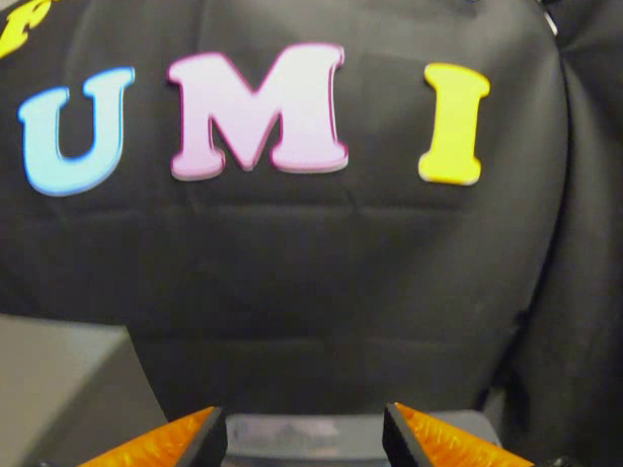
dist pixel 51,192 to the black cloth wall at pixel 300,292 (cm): 60.6
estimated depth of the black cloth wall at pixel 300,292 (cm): 64.5
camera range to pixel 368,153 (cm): 58.1
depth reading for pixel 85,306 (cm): 62.8
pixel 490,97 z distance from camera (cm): 55.7
